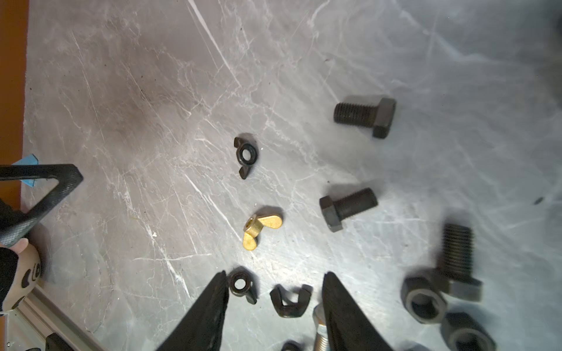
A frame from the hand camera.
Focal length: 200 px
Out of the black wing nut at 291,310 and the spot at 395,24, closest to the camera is the spot at 395,24.
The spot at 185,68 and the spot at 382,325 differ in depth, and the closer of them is the spot at 382,325.
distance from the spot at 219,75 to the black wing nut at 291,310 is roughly 8.8 inches
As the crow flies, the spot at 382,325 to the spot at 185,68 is 11.9 inches.
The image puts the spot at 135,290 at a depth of 10.7 inches.
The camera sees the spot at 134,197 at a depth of 10.6 inches.
